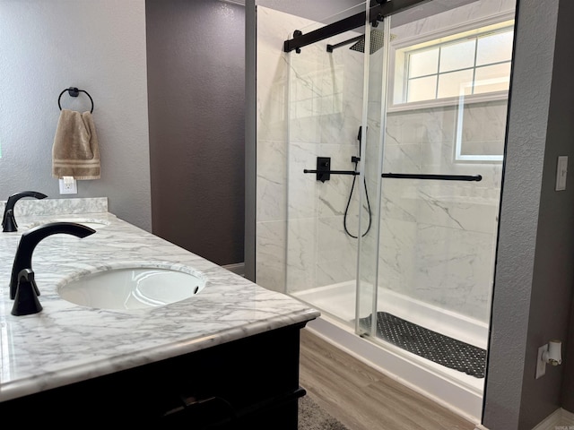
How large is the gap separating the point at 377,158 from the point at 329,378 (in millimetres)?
1289

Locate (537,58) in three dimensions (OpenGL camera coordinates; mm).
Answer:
(831, 519, -1345)

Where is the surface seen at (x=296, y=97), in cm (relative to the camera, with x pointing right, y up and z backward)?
(7, 86, -297)

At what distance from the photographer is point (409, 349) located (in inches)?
89.2

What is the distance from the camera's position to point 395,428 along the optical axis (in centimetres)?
172

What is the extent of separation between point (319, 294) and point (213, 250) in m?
1.14

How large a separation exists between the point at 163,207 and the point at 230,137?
0.86 m

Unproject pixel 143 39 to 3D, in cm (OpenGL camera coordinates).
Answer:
(-76, 93, -214)

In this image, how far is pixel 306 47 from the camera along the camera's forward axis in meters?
2.86

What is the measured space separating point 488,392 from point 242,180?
2.70 m

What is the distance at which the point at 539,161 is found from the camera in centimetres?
136

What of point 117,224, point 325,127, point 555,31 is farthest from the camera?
point 325,127

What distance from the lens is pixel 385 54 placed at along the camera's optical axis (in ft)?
7.89

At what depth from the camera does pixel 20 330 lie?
2.24ft

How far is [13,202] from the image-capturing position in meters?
1.66

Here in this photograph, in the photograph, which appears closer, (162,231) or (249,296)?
(249,296)

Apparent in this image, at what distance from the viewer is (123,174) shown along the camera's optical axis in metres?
2.18

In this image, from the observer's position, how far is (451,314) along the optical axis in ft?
8.95

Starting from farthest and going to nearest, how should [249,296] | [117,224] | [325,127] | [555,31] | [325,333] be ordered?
[325,127]
[325,333]
[117,224]
[555,31]
[249,296]

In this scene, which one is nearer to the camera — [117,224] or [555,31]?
[555,31]

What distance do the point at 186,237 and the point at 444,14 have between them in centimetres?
259

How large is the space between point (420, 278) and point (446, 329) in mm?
404

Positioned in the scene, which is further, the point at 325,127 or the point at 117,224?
the point at 325,127
